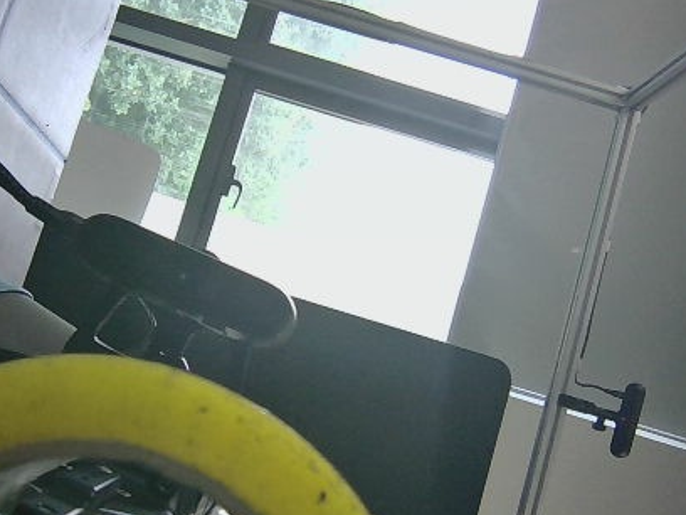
Report the depth value at point <34, 56>. Measure in centimeters. Just the number. 105.2
Which is at a greater distance from the camera, point <205, 362> or point <46, 71>? point <46, 71>
how far away is point <617, 445> from the camera in this shot
Measure in centimeters. Just the number. 128.2
what is distance between point <56, 4> and point <585, 323>
Measure in centimeters. Just the number. 97.6
In this picture, how far from the camera is point <585, 323> in centimeters? Just the number. 135.7
Could you tell me how far apart point <617, 445> and point <567, 389> really are in centimeters? Just the number. 11.5
Determine whether point <56, 4> or point <567, 389> is closer to the camera. point <56, 4>
How distant is point <205, 362> from point <46, 71> in centimeters? Just the number. 94.0
